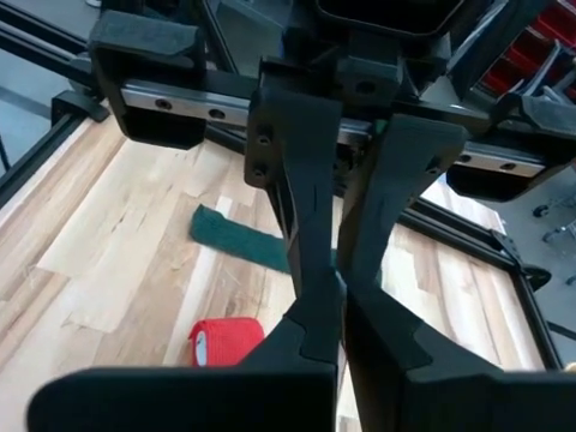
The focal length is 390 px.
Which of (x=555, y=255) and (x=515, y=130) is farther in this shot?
(x=555, y=255)

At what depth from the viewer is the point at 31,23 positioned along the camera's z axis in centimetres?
52.4

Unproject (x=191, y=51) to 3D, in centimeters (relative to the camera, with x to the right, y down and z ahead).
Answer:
(-3.2, -5.5, 13.0)

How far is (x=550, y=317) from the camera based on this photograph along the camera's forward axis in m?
2.24

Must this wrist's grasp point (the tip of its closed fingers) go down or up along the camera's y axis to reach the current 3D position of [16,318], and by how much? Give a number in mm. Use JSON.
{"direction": "down", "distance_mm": 63}

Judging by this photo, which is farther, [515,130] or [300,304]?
[515,130]

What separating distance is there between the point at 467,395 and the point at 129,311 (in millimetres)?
364

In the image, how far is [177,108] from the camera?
14.9 cm

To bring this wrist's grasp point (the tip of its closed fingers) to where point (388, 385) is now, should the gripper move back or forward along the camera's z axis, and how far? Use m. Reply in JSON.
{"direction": "back", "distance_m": 0.046}

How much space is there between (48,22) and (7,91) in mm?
1268

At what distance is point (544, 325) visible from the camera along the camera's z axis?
0.60m

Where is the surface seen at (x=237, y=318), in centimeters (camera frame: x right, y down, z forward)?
(-4.5, 9.2, 34.8)

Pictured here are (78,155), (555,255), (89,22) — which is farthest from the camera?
(555,255)

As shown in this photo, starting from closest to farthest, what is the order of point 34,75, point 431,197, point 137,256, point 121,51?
point 121,51, point 137,256, point 431,197, point 34,75

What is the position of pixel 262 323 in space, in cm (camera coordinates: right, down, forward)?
(-2.7, 11.3, 40.8)

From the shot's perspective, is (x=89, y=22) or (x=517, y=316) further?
(x=89, y=22)

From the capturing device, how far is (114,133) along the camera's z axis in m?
0.49

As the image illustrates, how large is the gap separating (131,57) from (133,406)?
0.419ft

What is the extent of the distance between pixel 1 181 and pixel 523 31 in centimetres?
452.0

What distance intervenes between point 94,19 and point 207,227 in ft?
6.95

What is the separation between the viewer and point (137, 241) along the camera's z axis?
0.41 m

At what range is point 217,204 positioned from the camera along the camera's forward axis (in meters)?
0.49

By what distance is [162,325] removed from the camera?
362mm

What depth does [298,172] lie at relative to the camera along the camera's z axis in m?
0.13

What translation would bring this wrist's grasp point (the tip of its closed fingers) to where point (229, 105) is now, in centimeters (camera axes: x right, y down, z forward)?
(-3.7, -6.1, 3.8)

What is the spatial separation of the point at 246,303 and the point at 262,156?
0.30 meters

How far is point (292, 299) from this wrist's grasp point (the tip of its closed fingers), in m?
0.34
